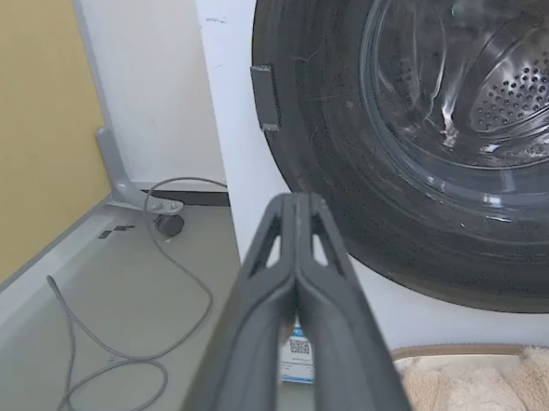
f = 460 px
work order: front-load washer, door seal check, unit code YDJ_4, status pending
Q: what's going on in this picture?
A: a grey gripper points toward the round dark-rimmed door of a white front-loading washer, with a loose grey cable on the floor to the left and something fluffy and beige at the bottom right.
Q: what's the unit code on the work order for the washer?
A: the unit code is YDJ_4.
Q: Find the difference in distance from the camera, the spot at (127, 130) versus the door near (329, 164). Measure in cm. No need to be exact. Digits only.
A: 74
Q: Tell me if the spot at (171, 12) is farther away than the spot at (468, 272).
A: Yes.
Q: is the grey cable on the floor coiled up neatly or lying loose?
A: lying loose
